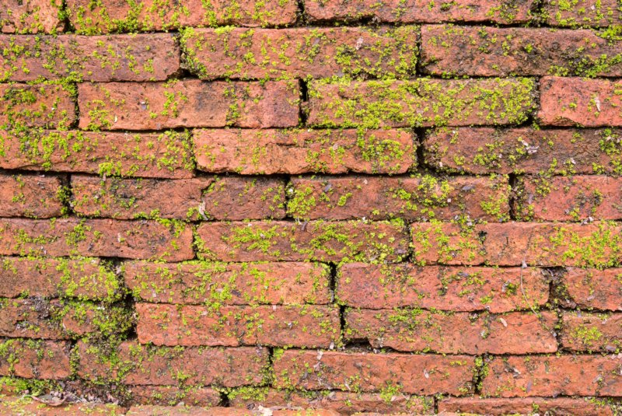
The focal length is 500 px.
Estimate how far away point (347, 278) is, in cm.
51.9
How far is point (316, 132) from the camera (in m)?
0.499
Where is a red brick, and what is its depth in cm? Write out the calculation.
Location: (300, 52)
Edges: (186, 52), (414, 52)
Span in pixels = 414 - 186 = 228 px
Actual span ≈ 22.3 cm
Distance from the camera = focal length × actual span / span in pixels = 500 × 22.3 / 228 = 48.9 cm
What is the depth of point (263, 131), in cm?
50.1
